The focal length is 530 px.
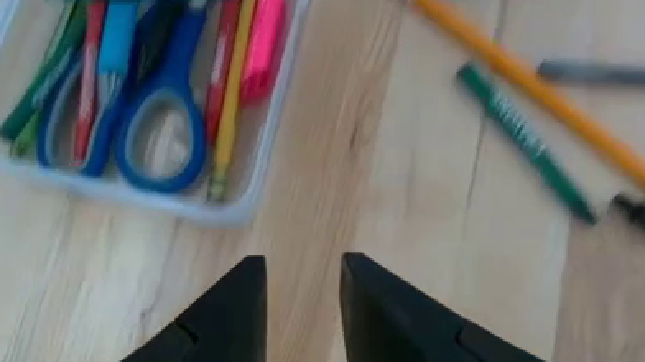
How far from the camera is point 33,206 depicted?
22.3 centimetres

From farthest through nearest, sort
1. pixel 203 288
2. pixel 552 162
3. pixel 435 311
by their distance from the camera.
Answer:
pixel 552 162 → pixel 203 288 → pixel 435 311

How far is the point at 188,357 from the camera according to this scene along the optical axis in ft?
0.205

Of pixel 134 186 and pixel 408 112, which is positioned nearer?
pixel 134 186

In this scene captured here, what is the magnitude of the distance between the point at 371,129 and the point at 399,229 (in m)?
0.047

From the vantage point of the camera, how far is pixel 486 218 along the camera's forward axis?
0.238 metres

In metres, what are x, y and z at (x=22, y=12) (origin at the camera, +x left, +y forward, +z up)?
(0.148, 0.246, 0.083)

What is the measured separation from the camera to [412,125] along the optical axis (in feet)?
0.810

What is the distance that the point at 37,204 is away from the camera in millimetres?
223

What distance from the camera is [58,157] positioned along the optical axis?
22.5 cm

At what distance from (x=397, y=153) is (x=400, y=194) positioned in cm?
1.9

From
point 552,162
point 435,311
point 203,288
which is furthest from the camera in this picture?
point 552,162

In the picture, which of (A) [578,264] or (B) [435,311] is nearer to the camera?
(B) [435,311]

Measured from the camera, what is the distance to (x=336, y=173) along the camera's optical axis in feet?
0.782

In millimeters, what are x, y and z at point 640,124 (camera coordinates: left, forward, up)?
(-141, 255, 25)

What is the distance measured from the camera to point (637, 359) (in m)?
0.228

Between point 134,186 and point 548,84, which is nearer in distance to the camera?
point 134,186

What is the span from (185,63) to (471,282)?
156 mm

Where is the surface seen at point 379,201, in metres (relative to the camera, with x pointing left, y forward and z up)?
(-0.024, 0.237, -0.009)

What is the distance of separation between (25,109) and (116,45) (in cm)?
4.8

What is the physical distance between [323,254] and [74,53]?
14.4 centimetres

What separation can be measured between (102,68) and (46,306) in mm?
105

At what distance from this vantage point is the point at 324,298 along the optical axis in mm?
224
